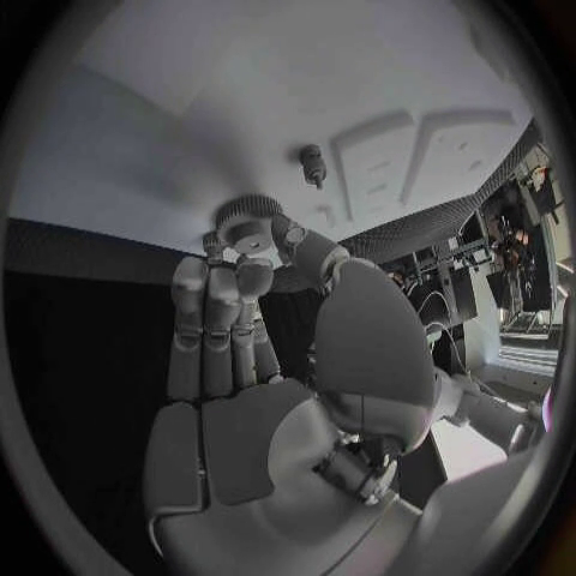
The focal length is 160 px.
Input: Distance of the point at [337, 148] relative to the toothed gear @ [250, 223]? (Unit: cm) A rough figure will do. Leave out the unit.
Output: 7
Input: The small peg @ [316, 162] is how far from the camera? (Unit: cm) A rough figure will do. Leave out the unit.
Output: 8
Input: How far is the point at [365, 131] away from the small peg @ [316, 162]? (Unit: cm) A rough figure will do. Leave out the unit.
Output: 3
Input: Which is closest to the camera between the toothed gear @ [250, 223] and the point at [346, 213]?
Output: toothed gear @ [250, 223]
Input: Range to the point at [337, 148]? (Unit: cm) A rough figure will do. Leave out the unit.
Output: 8
